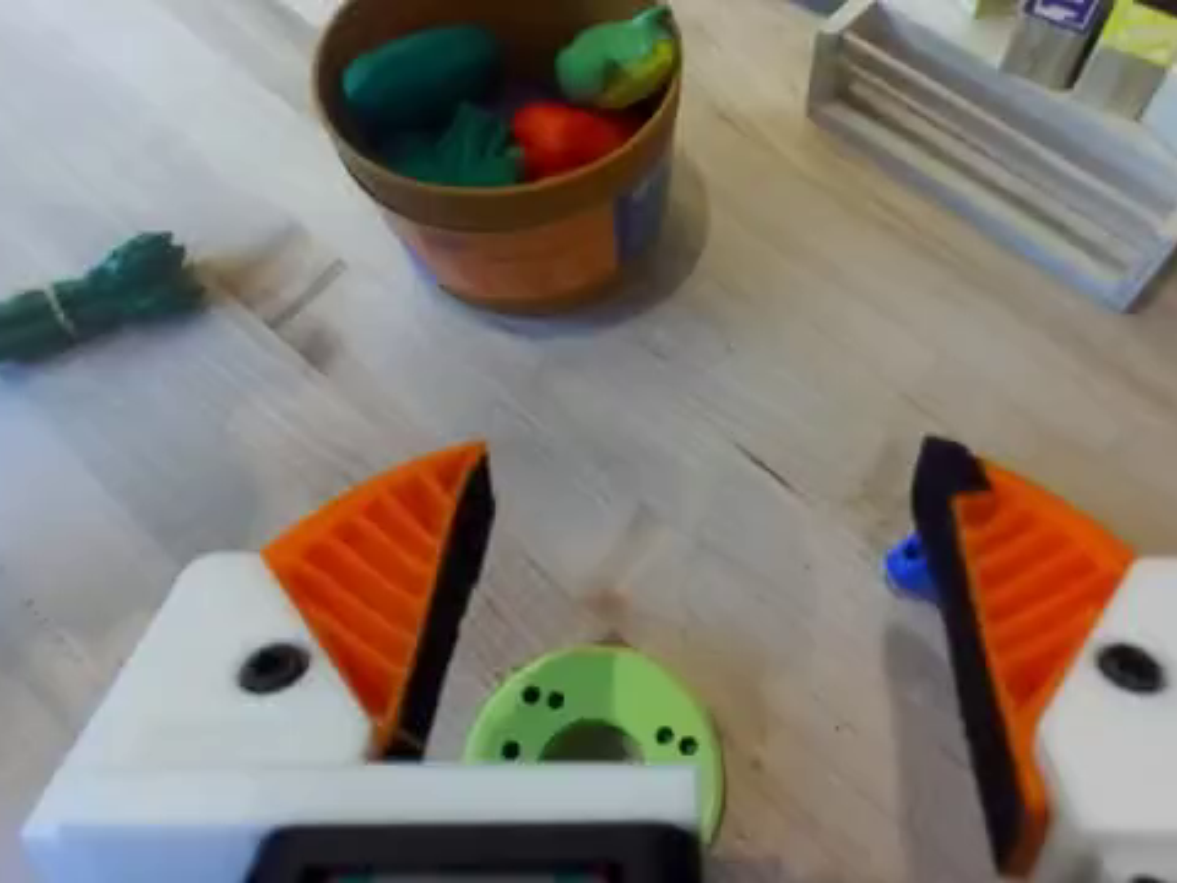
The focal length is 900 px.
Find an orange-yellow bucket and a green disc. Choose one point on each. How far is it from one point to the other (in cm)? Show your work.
Orange-yellow bucket: at (528, 246), depth ~ 33.9 cm
Green disc: at (592, 702), depth ~ 30.9 cm
Gap across the image ~ 16.6 cm
Depth gap = 33.9 - 30.9 = 3.0 cm
Straight-line distance = sqrt(gap across the image**2 + depth gap**2) = sqrt(16.6**2 + 3.0**2) = 16.9 cm
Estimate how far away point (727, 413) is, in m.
0.382
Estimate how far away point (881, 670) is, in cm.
33.5
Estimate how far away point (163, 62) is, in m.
0.472
